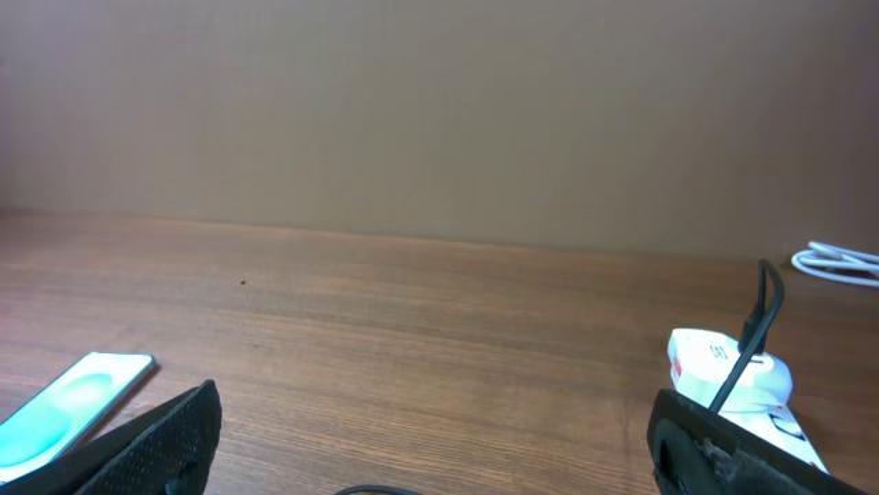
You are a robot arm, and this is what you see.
The phone at (44, 428) lies roughly 387mm from the fingertips.
